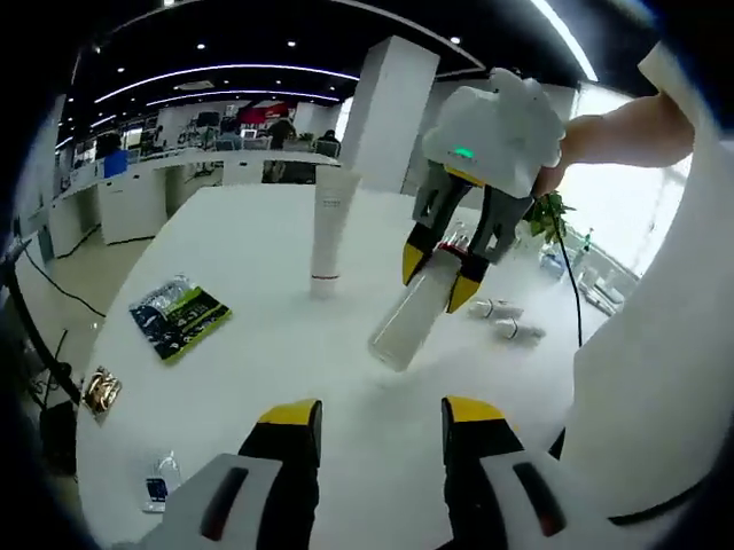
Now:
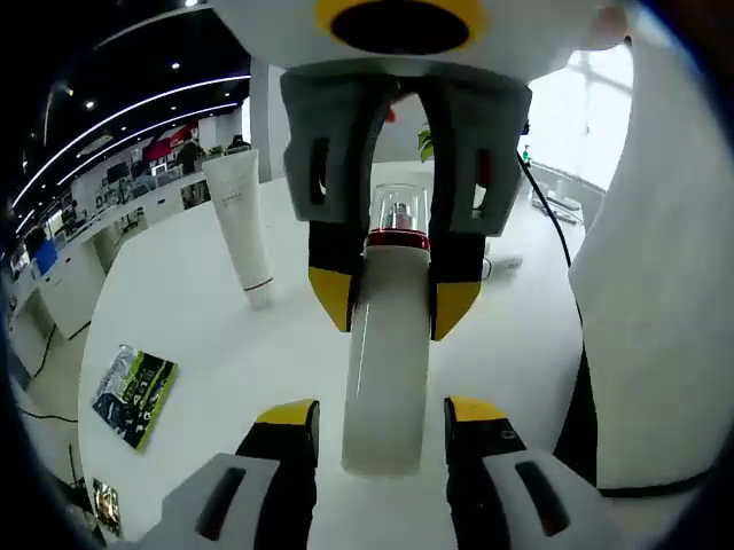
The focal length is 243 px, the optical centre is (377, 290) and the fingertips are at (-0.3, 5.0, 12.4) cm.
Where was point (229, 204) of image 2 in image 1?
[327, 206]
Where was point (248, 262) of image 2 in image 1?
[323, 256]
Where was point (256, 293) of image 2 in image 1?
[320, 284]
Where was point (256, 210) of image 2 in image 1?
[346, 220]
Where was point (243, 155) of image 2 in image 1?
[351, 172]
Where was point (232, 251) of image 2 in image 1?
[315, 241]
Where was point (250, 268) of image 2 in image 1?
[323, 261]
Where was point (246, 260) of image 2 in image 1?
[322, 253]
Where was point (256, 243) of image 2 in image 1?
[336, 244]
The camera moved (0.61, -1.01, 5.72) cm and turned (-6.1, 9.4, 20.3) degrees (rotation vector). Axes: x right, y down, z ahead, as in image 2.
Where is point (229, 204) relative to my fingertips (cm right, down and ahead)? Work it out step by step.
Same point in image 1: (327, 206)
Lens distortion: too large to triangulate
Estimated depth ≈ 19.9 cm
Right of the camera ≈ -14.8 cm
Down from the camera ≈ -8.6 cm
Offset = (right, down, depth) − fingertips = (-14.8, -8.6, 19.9) − (-0.3, 5.0, 12.4) = (-14.5, -13.6, 7.5) cm
Is that point where the fingertips would close? no
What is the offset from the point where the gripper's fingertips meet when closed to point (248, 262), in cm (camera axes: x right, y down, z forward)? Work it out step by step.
Same point in image 1: (323, 256)
Lens distortion: too large to triangulate
Estimated depth ≈ 24.2 cm
Right of the camera ≈ -14.4 cm
Down from the camera ≈ -3.0 cm
Offset = (right, down, depth) − fingertips = (-14.4, -3.0, 24.2) − (-0.3, 5.0, 12.4) = (-14.1, -8.0, 11.8) cm
Is that point where the fingertips would close? no
